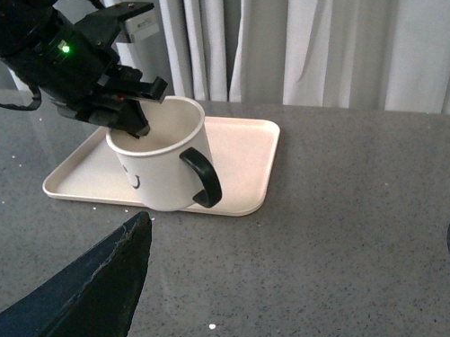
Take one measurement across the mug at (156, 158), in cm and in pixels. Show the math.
True span ≈ 8.3 cm
Edges: (123, 166), (208, 147)
Apparent span = √((208 − 123)² + (166 − 147)²) = 87 px
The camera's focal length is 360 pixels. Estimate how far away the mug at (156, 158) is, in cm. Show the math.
Distance from the camera = focal length × true span / apparent span = 360 × 8.3 / 87 = 34.3 cm
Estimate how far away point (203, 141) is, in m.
0.359
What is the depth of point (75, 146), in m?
0.571
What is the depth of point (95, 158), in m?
0.543
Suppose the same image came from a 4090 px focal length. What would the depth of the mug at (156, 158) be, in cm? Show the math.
Distance from the camera = focal length × true span / apparent span = 4090 × 8.3 / 87 = 390.2 cm
